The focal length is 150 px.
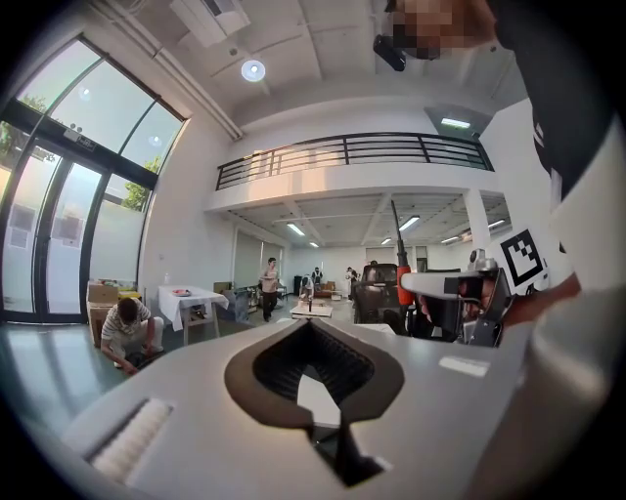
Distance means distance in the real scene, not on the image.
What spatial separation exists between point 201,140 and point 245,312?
4692 millimetres

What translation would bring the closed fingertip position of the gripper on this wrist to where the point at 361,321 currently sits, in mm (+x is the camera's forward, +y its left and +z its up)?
(1195, -487, -667)

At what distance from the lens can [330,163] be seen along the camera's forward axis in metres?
2.649

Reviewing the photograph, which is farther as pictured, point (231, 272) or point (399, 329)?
point (231, 272)

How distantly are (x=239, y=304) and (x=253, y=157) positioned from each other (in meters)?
3.736

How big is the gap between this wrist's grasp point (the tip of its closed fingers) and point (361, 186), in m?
2.466

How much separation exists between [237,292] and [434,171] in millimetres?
5012

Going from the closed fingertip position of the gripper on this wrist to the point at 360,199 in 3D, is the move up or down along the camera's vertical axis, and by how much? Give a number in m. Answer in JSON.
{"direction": "up", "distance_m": 1.139}

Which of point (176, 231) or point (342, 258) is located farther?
point (342, 258)

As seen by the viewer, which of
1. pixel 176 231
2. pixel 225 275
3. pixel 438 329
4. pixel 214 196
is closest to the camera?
pixel 438 329

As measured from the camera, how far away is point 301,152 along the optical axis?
2.838 metres

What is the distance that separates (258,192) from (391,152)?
2.710 m

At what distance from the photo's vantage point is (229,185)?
3.249m

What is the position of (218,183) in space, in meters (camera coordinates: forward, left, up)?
(3.277, 2.368, 1.680)

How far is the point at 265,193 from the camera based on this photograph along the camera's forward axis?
2615mm

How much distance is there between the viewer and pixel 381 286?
114.0 centimetres

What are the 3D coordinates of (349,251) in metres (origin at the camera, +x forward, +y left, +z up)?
(6.214, -1.684, -0.152)

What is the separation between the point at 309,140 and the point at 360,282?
3049mm

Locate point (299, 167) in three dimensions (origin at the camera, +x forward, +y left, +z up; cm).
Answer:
(280.5, 21.8, 165.6)

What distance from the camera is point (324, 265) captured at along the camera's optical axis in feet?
21.018

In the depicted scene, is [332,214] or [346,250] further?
[346,250]

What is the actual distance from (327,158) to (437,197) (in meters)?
2.686

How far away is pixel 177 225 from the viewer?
2415 mm

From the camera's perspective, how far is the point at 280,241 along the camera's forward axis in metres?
6.690

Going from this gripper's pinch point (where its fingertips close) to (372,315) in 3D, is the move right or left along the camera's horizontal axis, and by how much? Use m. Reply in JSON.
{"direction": "right", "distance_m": 0.567}

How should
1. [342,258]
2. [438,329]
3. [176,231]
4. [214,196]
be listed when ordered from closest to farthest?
[438,329] < [176,231] < [214,196] < [342,258]

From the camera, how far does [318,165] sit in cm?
270.8
